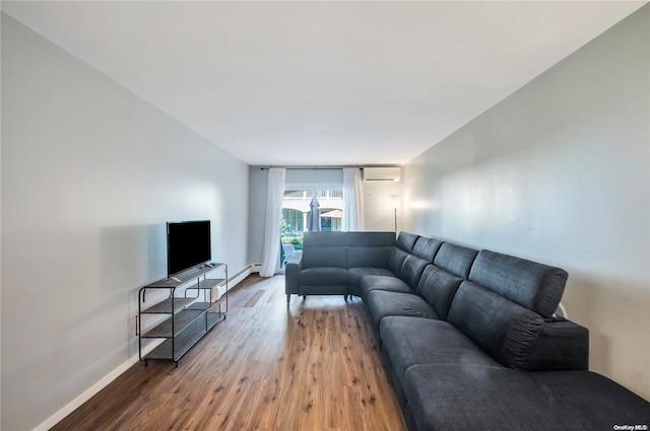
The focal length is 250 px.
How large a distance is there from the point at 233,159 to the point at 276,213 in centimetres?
143

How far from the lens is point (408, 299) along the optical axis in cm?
250

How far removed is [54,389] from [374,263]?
11.9 ft

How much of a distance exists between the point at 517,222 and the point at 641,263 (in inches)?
32.9

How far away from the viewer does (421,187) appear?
13.8ft

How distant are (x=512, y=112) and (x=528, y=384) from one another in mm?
2046

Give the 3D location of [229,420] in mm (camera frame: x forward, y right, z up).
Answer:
(1607, -625, -1336)

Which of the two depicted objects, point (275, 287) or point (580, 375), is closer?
point (580, 375)

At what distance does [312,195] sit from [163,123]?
3418mm

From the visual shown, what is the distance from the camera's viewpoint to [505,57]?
1.63 m

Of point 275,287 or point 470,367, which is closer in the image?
point 470,367

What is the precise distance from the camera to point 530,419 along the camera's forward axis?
40.8 inches

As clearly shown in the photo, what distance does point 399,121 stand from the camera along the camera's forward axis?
2768mm

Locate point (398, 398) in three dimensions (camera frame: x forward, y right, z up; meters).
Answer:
(1.71, 0.51, -1.27)

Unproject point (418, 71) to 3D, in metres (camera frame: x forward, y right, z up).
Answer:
(1.79, 0.68, 1.04)

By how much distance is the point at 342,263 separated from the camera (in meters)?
4.12

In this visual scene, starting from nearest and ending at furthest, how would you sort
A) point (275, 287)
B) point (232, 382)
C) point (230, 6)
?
point (230, 6) → point (232, 382) → point (275, 287)

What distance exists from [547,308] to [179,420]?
7.81 feet

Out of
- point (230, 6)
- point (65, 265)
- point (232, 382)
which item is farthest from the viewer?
point (232, 382)

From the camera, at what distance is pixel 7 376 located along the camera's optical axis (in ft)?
4.29

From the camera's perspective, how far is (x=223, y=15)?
1290 mm

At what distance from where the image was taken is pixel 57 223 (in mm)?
1552
